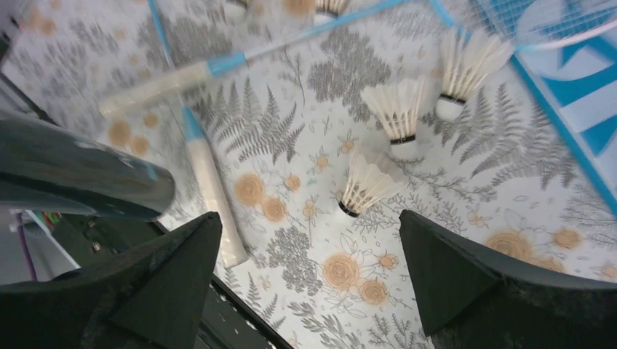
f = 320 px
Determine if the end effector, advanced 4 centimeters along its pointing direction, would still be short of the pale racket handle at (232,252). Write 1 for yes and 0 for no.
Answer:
1
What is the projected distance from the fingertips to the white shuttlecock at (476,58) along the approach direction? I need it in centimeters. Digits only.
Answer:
18.6
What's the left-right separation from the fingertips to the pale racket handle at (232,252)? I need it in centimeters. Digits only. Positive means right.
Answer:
-9.1
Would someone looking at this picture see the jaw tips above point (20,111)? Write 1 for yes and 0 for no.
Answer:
0
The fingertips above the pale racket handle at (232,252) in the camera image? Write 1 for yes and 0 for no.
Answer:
1
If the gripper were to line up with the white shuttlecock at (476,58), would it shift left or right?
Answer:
right
